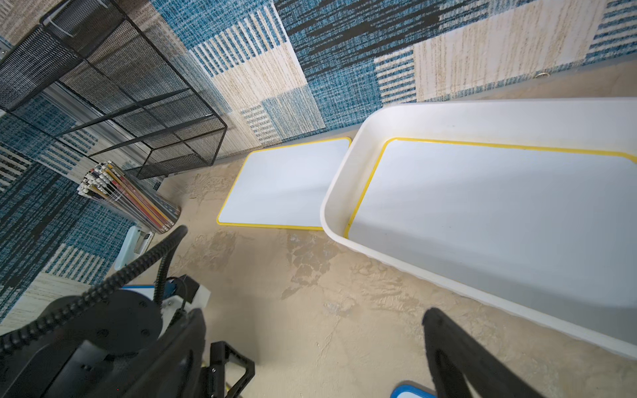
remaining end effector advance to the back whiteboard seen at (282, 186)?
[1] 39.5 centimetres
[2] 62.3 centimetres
[1]
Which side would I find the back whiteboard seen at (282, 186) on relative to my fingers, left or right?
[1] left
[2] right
[1]
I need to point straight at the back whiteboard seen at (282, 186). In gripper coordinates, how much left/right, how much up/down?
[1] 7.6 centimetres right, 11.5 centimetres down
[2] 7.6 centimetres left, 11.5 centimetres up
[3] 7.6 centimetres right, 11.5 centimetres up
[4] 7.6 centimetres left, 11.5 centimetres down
[4]
